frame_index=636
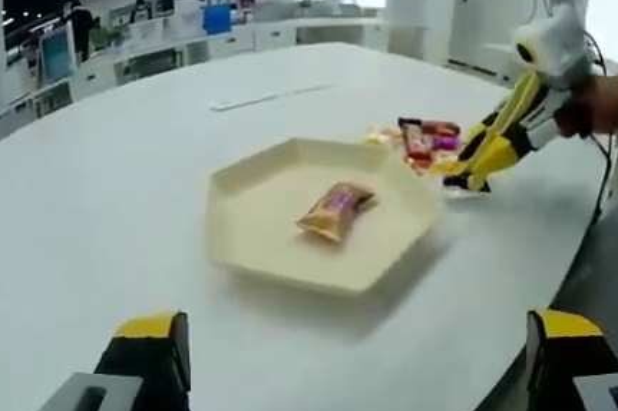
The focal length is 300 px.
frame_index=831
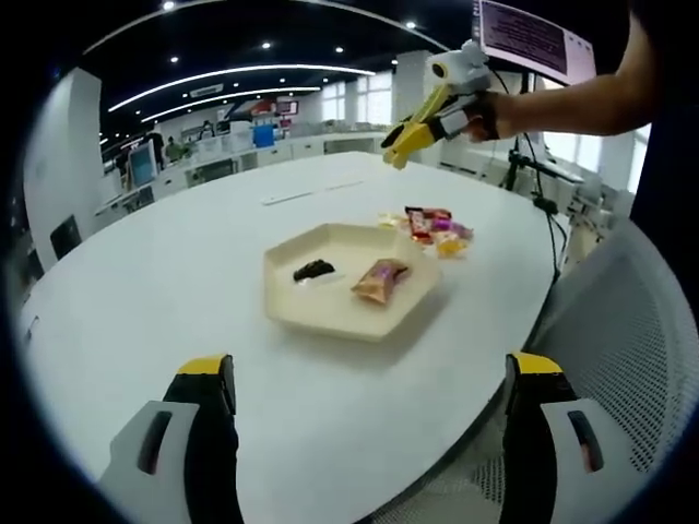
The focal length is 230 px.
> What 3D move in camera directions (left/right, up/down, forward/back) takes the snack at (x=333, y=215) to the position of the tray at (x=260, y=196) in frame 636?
Left: 0.078m, up: 0.014m, forward: 0.046m.
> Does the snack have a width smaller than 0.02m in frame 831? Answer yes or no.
No.
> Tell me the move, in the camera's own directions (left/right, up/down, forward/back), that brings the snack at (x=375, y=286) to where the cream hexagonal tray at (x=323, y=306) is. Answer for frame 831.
Left: 0.056m, down: 0.022m, back: 0.003m.
